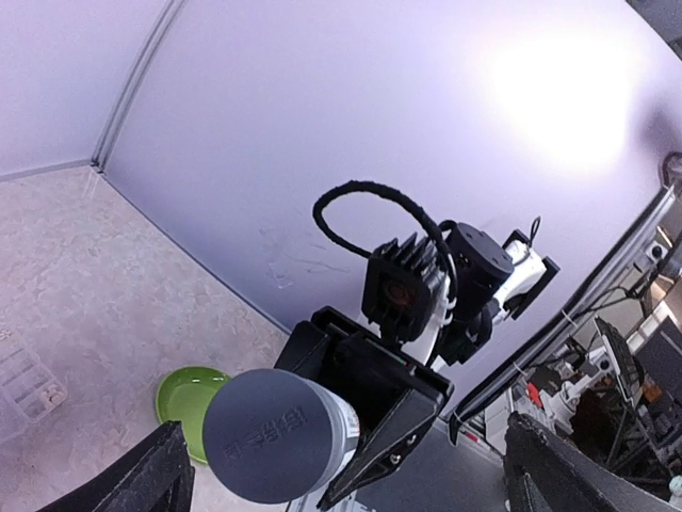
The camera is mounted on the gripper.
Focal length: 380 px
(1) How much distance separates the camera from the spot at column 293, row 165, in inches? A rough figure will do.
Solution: 27
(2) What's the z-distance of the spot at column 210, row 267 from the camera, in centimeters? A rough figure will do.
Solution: 79
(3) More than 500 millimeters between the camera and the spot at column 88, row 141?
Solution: yes
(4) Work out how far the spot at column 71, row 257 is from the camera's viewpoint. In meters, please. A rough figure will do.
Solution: 0.49
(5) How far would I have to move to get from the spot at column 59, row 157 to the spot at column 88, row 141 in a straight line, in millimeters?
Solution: 86
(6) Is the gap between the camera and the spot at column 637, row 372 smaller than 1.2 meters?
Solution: yes
